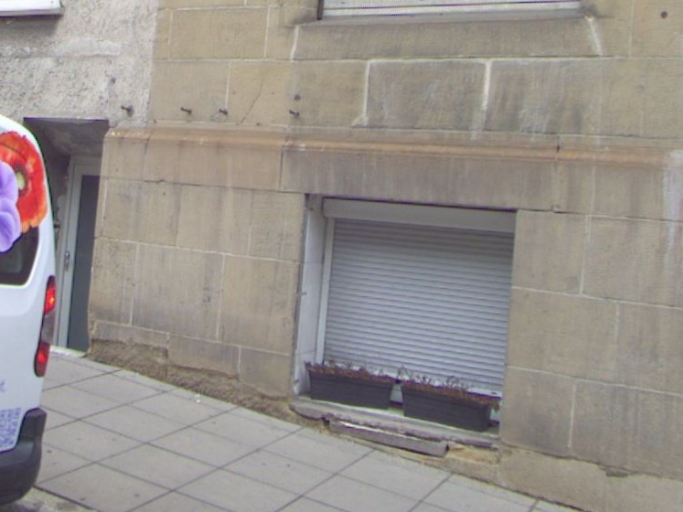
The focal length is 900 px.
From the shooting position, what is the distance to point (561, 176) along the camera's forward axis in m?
5.73

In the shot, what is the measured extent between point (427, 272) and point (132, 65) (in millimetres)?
2759

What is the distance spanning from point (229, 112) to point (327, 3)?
1066mm

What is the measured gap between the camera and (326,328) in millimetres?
6710

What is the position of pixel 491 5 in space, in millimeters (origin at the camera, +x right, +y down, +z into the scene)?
(991, -1623, 6212)

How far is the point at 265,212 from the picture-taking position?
641 cm

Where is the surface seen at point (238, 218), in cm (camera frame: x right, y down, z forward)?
(-75, -26, 650)

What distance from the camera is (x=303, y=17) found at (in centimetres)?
647

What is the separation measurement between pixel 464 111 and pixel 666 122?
45.8 inches

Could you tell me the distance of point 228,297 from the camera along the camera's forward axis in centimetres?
651

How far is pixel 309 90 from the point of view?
21.0 ft

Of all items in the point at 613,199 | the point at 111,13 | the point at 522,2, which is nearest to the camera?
the point at 613,199

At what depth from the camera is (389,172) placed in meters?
6.11

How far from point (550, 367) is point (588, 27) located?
6.53ft

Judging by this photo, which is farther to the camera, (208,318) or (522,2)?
(208,318)

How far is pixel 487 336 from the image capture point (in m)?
6.32

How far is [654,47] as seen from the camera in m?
5.64

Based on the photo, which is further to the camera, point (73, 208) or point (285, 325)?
point (285, 325)

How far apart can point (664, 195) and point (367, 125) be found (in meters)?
1.85

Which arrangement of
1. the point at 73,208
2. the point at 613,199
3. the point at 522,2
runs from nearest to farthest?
the point at 73,208 → the point at 613,199 → the point at 522,2

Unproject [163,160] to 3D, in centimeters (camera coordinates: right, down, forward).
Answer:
(-135, -69, 672)

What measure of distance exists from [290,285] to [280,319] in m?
0.23

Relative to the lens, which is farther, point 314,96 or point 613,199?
point 314,96
